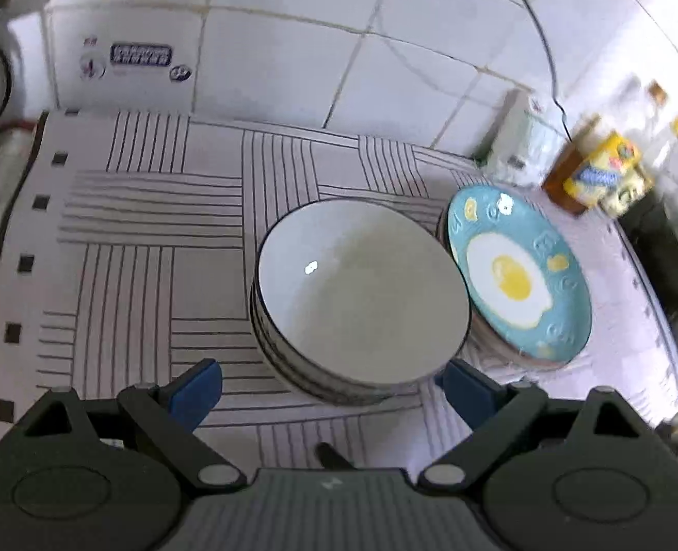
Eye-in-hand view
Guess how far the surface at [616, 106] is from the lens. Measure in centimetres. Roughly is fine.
42 cm
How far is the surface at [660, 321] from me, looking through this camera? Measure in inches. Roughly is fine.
20 in
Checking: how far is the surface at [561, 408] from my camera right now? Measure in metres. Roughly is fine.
0.08 m
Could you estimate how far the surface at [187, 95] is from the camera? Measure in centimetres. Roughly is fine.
34 cm
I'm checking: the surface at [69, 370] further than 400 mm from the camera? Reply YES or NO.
NO
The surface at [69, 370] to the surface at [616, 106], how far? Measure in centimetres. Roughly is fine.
69 cm
